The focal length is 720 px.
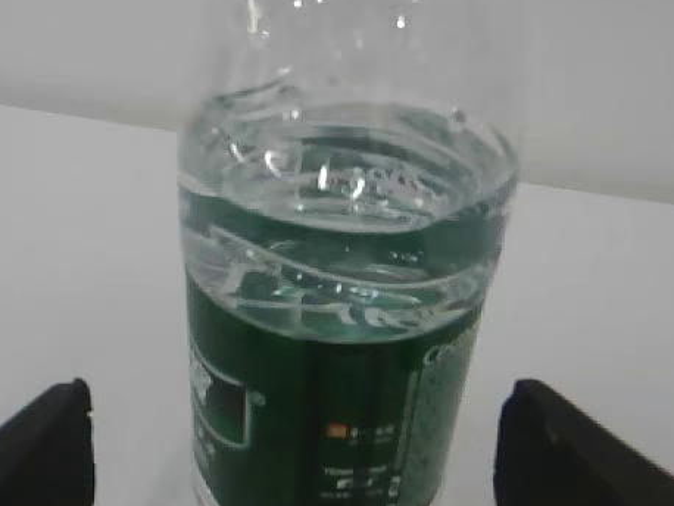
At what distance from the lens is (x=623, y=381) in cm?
23.9

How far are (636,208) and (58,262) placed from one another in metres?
0.255

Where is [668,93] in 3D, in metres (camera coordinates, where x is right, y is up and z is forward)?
(0.152, 0.073, 0.345)

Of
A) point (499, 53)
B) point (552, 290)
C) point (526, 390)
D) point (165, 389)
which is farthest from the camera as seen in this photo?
point (499, 53)

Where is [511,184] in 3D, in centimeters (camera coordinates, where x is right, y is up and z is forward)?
(8.6, 3.4, 36.6)

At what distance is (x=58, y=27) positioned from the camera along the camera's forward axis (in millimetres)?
372

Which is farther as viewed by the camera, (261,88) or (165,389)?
(261,88)

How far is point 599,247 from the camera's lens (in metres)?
0.310

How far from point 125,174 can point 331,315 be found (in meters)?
0.237

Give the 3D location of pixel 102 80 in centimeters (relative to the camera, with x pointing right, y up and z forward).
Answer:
(-12.6, 9.3, 38.5)

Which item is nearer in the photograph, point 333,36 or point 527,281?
point 527,281

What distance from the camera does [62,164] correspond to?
13.05 inches

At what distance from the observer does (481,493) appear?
7.69 inches

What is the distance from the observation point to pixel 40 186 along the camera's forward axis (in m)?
0.313

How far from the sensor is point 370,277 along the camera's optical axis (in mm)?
115

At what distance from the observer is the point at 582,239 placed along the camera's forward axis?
0.316 metres

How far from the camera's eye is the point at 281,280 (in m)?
0.116

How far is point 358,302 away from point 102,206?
8.47 inches

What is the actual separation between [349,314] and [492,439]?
115 millimetres

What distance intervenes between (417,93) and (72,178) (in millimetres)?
170

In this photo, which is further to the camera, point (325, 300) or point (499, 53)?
point (499, 53)

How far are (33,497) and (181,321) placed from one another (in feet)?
0.493

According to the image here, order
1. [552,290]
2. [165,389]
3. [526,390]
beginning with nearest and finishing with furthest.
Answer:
[526,390], [165,389], [552,290]
